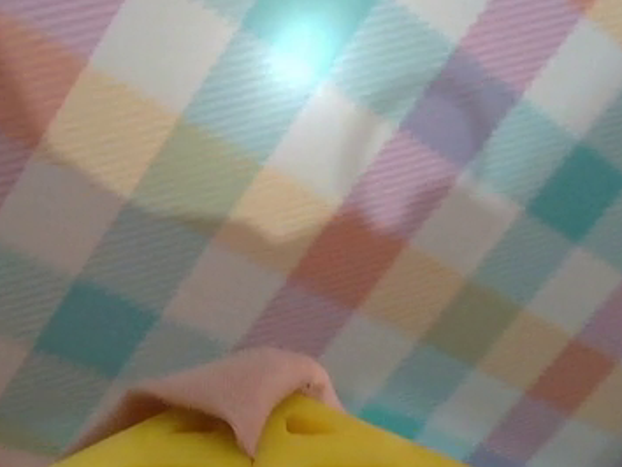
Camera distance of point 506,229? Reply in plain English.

From where the picture was taken, point 506,229 is about 712 millimetres away.

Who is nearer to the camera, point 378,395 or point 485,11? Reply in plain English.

In this photo, of point 378,395 and point 485,11, the one closer to the camera is point 485,11.

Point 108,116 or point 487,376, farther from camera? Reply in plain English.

For point 108,116 versus point 487,376, the deeper object is point 487,376.

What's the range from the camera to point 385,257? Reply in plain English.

The depth of point 385,257 is 685 millimetres.

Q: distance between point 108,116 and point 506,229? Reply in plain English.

A straight line from point 108,116 to point 506,229 would be 408 millimetres long.

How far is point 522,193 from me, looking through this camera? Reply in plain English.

The depth of point 522,193 is 696 millimetres.

